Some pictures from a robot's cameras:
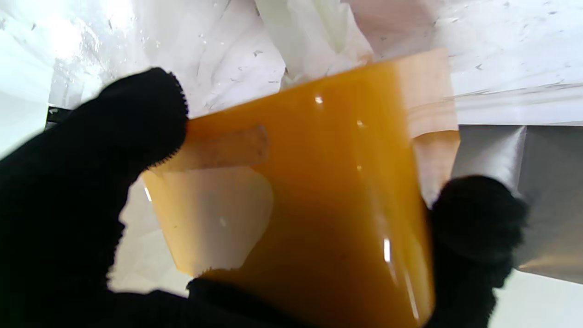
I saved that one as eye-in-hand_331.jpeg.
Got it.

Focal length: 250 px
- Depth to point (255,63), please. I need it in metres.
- Approx. 0.251 m.
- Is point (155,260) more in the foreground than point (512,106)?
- No.
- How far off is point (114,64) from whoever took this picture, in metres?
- Approx. 0.299 m.
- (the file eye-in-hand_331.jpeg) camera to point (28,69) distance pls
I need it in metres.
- Approx. 0.369 m.
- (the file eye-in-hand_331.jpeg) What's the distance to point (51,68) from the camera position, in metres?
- Approx. 0.348 m.
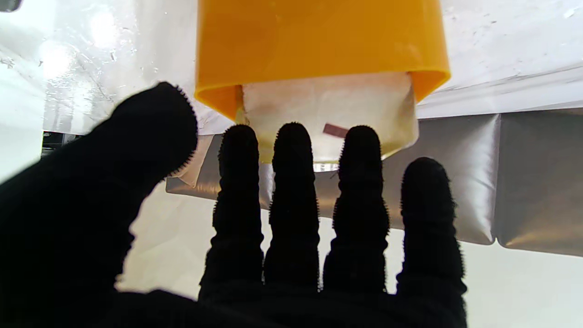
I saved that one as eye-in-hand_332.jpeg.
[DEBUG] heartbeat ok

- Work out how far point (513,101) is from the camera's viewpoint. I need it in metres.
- Approx. 0.310 m.
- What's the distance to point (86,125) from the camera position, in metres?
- Approx. 0.594 m.
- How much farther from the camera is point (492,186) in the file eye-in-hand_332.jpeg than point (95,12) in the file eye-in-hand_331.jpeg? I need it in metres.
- 0.183 m.
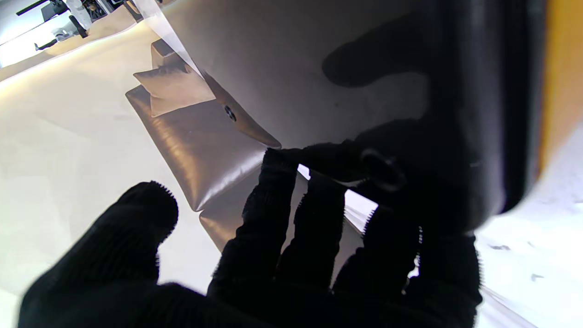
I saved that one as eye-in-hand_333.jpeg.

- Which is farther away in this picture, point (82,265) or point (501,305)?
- Point (501,305).
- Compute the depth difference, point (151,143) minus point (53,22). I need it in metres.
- Approx. -1.919 m.
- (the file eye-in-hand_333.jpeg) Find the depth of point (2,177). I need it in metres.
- Approx. 0.483 m.
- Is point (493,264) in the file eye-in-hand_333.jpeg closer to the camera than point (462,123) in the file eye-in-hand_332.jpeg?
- Yes.
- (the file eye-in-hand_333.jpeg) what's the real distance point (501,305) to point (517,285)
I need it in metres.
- Approx. 0.045 m.
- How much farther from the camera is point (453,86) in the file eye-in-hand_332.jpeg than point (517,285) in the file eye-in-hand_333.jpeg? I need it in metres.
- 0.098 m.
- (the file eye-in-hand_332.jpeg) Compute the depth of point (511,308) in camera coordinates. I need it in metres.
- Approx. 0.348 m.
